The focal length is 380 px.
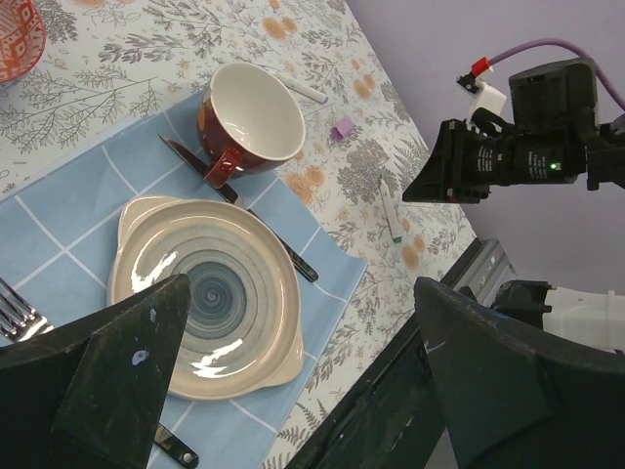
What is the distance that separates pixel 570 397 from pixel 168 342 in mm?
111

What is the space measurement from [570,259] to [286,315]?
615 millimetres

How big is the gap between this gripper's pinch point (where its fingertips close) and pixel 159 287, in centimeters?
5.2

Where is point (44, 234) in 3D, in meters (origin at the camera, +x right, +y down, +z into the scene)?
(-0.205, -0.003, 0.299)

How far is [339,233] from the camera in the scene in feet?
1.689

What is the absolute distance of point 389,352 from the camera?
50.3 cm

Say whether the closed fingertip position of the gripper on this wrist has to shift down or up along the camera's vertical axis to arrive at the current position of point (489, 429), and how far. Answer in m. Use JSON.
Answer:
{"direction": "down", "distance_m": 0.027}

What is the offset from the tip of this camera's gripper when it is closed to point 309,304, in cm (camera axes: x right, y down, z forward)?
(0.6, 5.8, 28.8)

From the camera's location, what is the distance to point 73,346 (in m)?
0.079

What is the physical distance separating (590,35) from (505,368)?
2.336 feet

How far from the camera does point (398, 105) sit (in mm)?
729

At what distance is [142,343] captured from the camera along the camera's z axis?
107mm

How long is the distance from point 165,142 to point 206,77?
119 mm

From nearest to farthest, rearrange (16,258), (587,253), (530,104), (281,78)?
(16,258) → (530,104) → (281,78) → (587,253)

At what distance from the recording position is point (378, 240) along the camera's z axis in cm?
56.0

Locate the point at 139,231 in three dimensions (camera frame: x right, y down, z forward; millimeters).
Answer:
(-142, -6, 327)

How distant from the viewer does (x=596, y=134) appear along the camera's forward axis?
13.97 inches

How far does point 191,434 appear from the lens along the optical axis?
319 millimetres

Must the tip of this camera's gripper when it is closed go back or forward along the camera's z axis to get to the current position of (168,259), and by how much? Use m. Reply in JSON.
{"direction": "forward", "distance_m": 0.198}

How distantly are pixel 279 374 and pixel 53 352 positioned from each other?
309 mm

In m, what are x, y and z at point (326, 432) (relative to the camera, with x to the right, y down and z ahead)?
(0.023, 0.207, 0.406)

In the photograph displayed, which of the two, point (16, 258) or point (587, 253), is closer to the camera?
point (16, 258)

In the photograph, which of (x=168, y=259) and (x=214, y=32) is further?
(x=214, y=32)

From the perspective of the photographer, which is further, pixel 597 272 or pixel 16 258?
pixel 597 272

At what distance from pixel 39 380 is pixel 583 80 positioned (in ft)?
1.466

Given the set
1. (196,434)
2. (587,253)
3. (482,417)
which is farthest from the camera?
(587,253)

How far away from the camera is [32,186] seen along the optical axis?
0.300 metres
